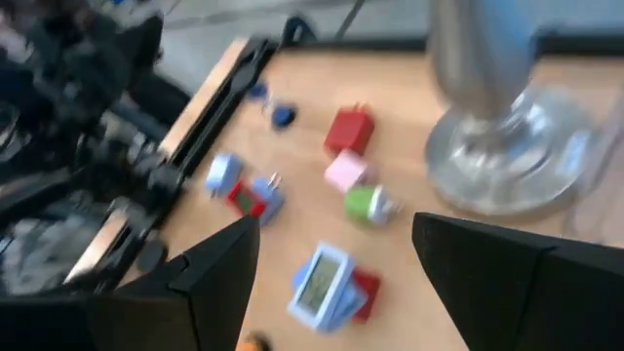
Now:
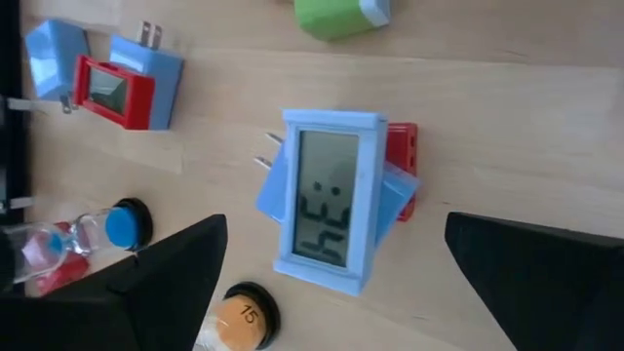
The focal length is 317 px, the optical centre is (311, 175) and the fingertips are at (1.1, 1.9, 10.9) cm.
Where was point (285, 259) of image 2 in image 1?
[294, 304]
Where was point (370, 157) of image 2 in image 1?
[341, 272]
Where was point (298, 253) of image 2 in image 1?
[300, 303]
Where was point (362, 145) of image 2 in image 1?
[340, 266]
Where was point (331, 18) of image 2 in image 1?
[357, 212]
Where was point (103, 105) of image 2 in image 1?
[236, 205]
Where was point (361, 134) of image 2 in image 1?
[342, 261]
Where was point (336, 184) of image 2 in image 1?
[326, 279]
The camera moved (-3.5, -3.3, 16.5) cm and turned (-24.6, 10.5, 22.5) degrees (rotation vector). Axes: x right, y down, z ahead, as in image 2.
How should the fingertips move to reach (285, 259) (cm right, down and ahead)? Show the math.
In image 1: (294, 304)
Lens distortion: small
Corrected for the turn = (294, 304) rotated by (24.6, -10.5, -22.5) degrees = (261, 173)
Shift in y = 173 - 259 = -86 px
Pixels from centre = 173 - 175 = -2 px
Depth = (focal length * move down - pixels from centre * move ahead) / shift = (317 * (-3.3) - (-2) * 16.5) / (-86) = (-1046.1 - (-33)) / (-86) = -1013.1 / (-86) = 11.8 cm
Right of the camera = (x - centre x) * depth / focal length = (285 - 311) * 11.8 / 317 = -1.0 cm
Down from the camera = (y - centre y) * depth / focal length = (259 - 175) * 11.8 / 317 = 3.1 cm
Offset = (right, down, depth) - fingertips = (-1.0, 3.1, 11.8) - (1.1, 1.9, 10.9) = (-2.1, 1.2, 0.9) cm
Is that point where the fingertips would close? maybe
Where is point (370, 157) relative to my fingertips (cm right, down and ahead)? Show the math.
In image 1: (341, 272)
Lens distortion: small
Corrected for the turn = (341, 272) rotated by (24.6, -10.5, -22.5) degrees = (291, 129)
Shift in x = 291 - 370 = -79 px
Pixels from centre = 291 - 311 = -20 px
Depth = (focal length * move right - pixels from centre * move ahead) / shift = (317 * (-3.5) - (-20) * 16.5) / (-79) = (-1109.5 - (-330)) / (-79) = -779.5 / (-79) = 9.9 cm
Right of the camera = (x - centre x) * depth / focal length = (370 - 311) * 9.9 / 317 = 1.8 cm
Down from the camera = (y - centre y) * depth / focal length = (157 - 175) * 9.9 / 317 = -0.6 cm
Offset = (right, down, depth) - fingertips = (1.8, -0.6, 9.9) - (1.1, 1.9, 10.9) = (0.7, -2.5, -1.0) cm
Is that point where the fingertips would close? no
